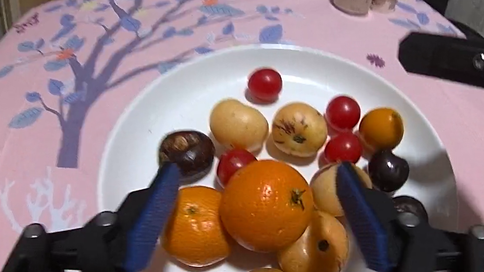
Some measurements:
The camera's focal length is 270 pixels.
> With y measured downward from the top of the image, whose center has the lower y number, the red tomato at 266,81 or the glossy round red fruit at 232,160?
The red tomato.
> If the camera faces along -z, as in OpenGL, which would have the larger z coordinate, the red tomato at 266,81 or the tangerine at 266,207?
The tangerine.
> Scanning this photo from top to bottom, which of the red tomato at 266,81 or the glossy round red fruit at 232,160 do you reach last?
The glossy round red fruit.
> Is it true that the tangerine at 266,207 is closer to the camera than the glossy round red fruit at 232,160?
Yes.
